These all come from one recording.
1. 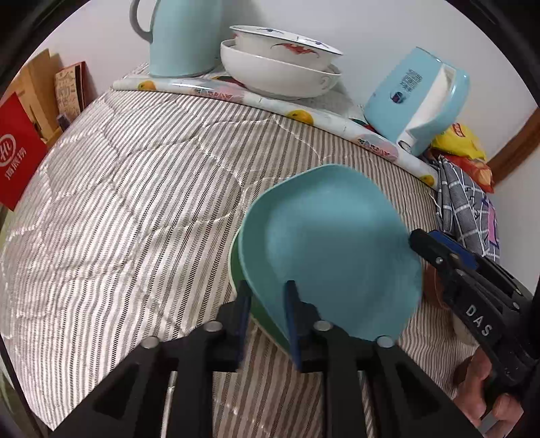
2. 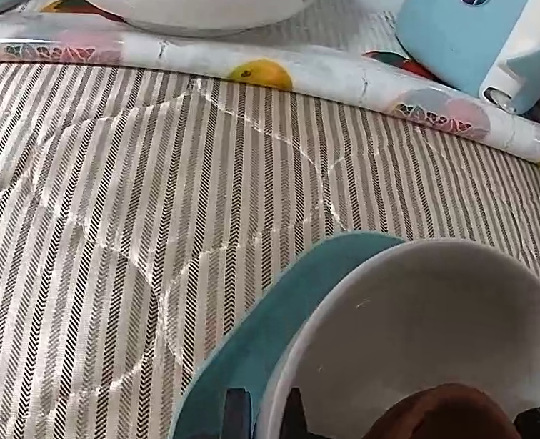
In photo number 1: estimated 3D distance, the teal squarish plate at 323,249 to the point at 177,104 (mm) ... 274
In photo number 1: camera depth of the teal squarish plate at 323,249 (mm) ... 153
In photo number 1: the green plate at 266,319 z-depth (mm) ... 112
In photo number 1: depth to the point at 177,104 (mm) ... 234
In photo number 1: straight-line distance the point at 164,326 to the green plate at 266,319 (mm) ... 87
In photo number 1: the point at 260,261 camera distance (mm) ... 131
